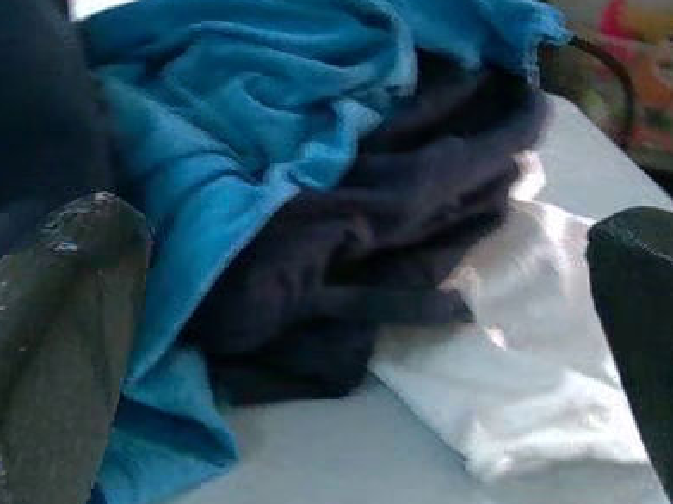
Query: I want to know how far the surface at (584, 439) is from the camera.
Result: About 22.5cm.
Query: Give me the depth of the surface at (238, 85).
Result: The depth is 22.2cm.
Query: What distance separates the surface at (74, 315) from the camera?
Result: Depth: 7.2cm.
